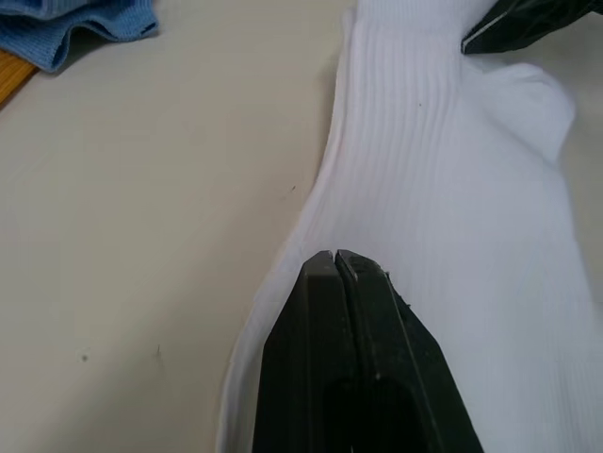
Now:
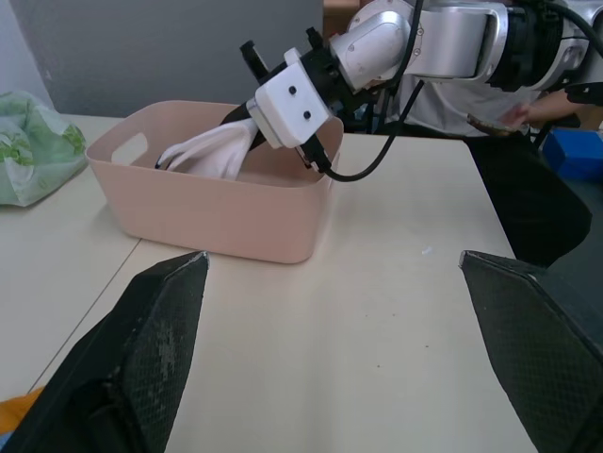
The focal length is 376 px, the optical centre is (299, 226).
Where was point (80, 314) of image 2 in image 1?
out of view
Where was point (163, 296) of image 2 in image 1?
on the gripper
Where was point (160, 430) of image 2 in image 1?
on the gripper
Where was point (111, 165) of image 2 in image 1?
out of view
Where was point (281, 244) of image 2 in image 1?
out of view
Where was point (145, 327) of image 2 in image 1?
on the gripper
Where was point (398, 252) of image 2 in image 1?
out of view
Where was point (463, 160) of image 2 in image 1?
out of view
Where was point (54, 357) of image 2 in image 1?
out of view
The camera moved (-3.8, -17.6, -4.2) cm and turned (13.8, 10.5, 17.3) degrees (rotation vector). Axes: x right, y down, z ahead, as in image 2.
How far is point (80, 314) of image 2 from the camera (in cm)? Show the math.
Match in image 1: out of view, so can't triangulate
Depth by eye: about 32.3 cm
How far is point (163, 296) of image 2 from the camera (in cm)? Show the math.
Match in image 1: it moves with the camera, so can't triangulate
Depth by eye: about 6.9 cm
